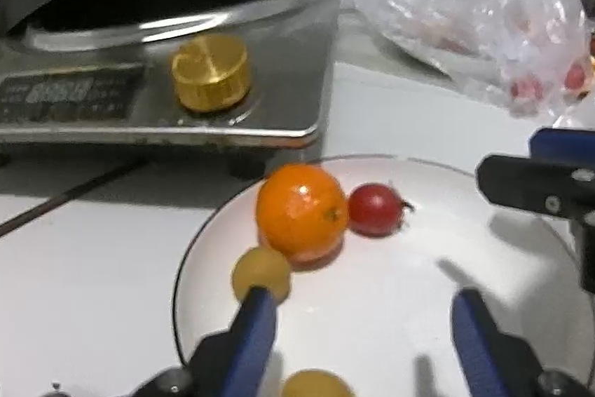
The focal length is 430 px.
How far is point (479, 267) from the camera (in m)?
0.209
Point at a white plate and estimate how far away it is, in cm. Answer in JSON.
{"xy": [405, 258], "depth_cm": 21.4}
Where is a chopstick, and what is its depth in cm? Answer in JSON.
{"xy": [22, 222], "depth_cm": 21.5}
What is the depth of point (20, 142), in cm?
19.4
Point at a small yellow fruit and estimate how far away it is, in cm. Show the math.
Location: (261, 273)
Edge pixels: (231, 271), (291, 277)
Size in pixels = sqrt((291 - 231)**2 + (277 - 271)**2) = 60 px
Real size ~ 2.6 cm
Depth = focal length * real size / size in pixels = 430 * 2.6 / 60 = 18.6 cm
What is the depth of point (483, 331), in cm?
9.7
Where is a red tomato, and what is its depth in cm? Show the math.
Location: (375, 210)
Edge pixels: (379, 183), (379, 237)
Size in pixels = 237 - 183 = 54 px
Real size ~ 2.7 cm
Depth = focal length * real size / size in pixels = 430 * 2.7 / 54 = 21.5 cm
